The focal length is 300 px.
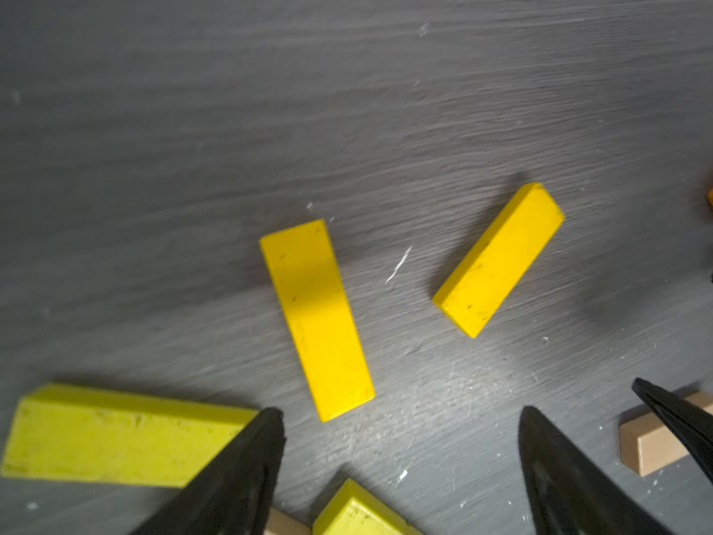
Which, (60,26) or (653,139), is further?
(653,139)

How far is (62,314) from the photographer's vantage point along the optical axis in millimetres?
148

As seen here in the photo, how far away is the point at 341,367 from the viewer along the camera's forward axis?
15.2cm

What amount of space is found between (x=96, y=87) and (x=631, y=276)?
0.328 metres

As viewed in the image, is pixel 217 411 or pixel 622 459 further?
pixel 622 459

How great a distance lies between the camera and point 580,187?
0.184 metres

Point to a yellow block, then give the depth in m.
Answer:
[316,319], 0.149 m

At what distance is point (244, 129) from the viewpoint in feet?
0.501

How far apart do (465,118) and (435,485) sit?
208 millimetres

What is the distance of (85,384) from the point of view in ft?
0.497

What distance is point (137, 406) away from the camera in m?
0.147

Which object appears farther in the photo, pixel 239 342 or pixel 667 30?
pixel 667 30

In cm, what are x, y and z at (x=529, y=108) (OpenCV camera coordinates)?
(11.0, -9.5, 17.5)

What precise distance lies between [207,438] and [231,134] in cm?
13.3

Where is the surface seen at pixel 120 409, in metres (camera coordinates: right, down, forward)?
(-0.100, 0.057, 0.143)

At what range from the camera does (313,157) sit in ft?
0.519

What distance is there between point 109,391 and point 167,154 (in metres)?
0.105

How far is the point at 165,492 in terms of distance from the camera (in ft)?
0.525
